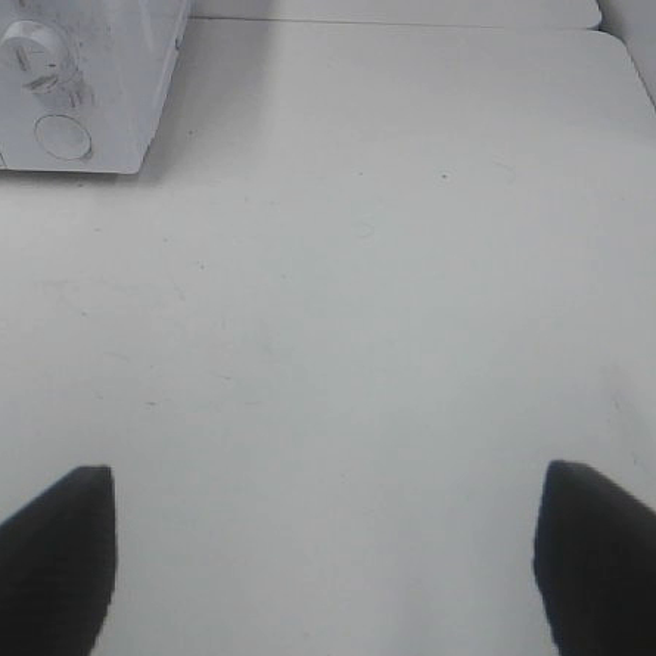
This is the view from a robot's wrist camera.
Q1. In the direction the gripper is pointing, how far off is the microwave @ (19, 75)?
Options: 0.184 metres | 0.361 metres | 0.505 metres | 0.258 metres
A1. 0.361 metres

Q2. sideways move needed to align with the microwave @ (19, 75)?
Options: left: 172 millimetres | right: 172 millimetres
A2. left: 172 millimetres

